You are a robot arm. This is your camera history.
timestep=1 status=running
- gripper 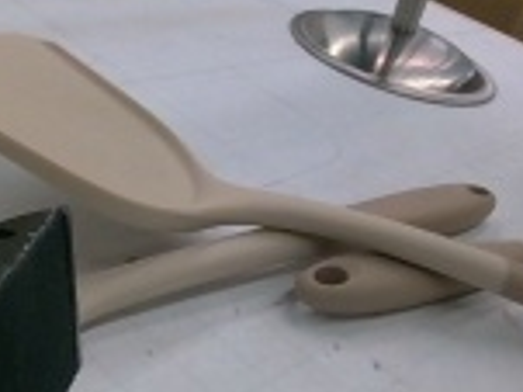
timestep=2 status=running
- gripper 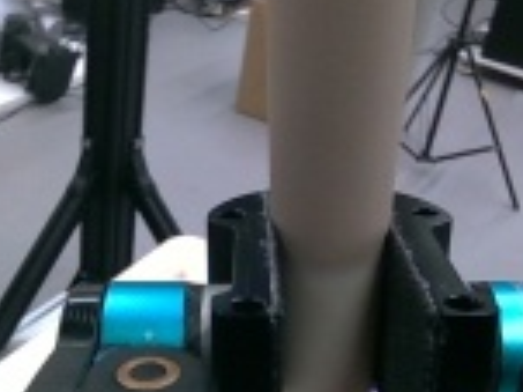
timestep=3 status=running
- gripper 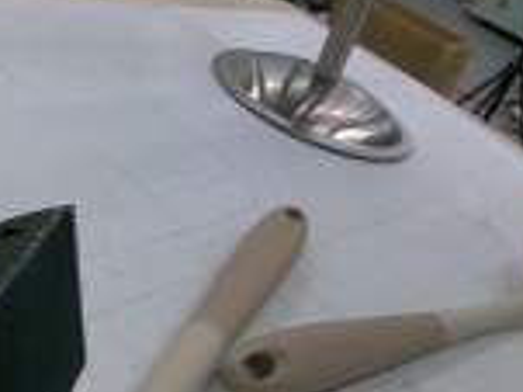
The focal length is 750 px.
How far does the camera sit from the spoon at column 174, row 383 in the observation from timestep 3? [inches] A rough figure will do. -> 9 inches
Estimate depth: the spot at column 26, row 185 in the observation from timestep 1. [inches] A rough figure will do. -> 11 inches
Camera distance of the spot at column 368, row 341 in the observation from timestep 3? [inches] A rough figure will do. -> 11 inches
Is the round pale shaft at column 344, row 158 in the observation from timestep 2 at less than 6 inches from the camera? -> Yes
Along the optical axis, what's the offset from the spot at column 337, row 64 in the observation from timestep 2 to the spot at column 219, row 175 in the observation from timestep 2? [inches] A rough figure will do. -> 78 inches
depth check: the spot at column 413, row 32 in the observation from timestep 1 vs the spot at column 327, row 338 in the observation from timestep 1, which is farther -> The spot at column 413, row 32 in the observation from timestep 1
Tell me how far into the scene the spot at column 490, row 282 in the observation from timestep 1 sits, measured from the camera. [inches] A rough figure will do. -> 11 inches
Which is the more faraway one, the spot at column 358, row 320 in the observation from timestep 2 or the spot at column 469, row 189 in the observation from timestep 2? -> The spot at column 469, row 189 in the observation from timestep 2
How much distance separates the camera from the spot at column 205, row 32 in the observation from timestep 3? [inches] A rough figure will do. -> 22 inches
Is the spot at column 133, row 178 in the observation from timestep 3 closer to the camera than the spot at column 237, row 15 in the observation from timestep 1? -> Yes
